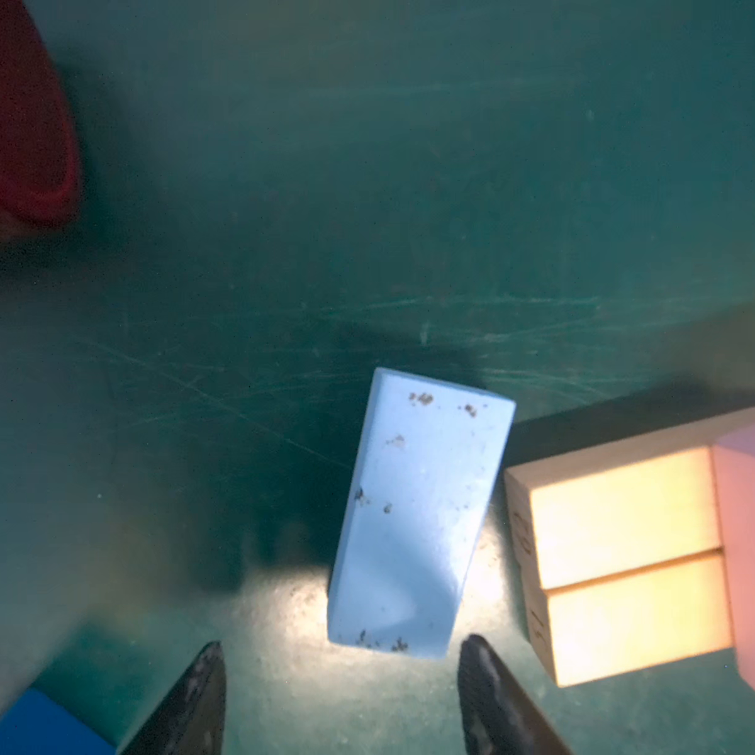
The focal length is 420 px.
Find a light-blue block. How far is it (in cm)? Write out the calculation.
Location: (435, 431)
Endpoints: (385, 651), (446, 382)
Size in pixels = √((446 − 385)² + (651 − 382)²) = 276 px
Physical size ≈ 5.8 cm
Distance from the camera = focal length × physical size ÷ size in pixels = 420 × 5.8 ÷ 276 = 8.8 cm
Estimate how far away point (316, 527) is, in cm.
10.7
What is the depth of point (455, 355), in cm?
10.0
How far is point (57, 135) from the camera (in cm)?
7.8
